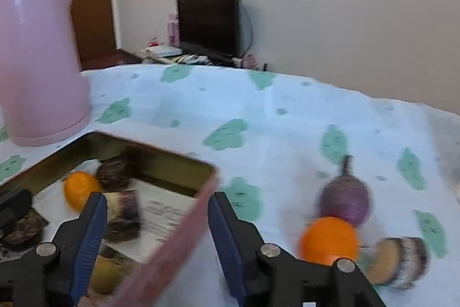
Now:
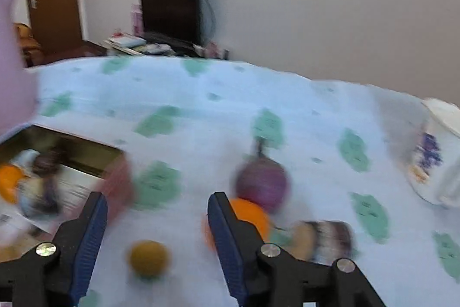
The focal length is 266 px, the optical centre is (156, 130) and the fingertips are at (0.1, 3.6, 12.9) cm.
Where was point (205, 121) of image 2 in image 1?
[275, 136]
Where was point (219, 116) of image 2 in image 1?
[288, 131]
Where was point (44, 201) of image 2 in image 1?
[121, 220]
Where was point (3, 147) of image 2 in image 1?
[62, 153]
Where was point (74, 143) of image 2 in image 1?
[147, 154]
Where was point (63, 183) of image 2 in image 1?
[141, 199]
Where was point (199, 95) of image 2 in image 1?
[267, 108]
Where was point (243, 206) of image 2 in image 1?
[332, 224]
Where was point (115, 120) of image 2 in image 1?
[181, 131]
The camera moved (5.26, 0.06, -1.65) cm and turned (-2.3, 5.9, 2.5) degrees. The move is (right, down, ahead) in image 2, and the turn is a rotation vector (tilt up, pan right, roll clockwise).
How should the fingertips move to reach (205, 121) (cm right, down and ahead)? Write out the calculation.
Same point in image 1: (275, 136)
Lens distortion: too large to triangulate
Depth ≈ 34.3 cm
Right of the camera = (x - centre x) · depth / focal length = (205 - 156) · 34.3 / 266 = 6.3 cm
Down from the camera = (y - centre y) · depth / focal length = (121 - 130) · 34.3 / 266 = -1.2 cm
Offset = (right, down, depth) - fingertips = (6.3, -1.2, 34.3) - (0.1, 3.6, 12.9) = (6.2, -4.8, 21.4) cm
If I closed now, would that point be between the fingertips? no
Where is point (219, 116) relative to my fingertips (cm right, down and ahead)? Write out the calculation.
Same point in image 1: (288, 131)
Lens distortion: too large to triangulate
Depth ≈ 34.4 cm
Right of the camera ≈ 8.4 cm
Down from the camera ≈ -1.8 cm
Offset = (right, down, depth) - fingertips = (8.4, -1.8, 34.4) - (0.1, 3.6, 12.9) = (8.3, -5.4, 21.5) cm
If I closed now, would that point be between the fingertips? no
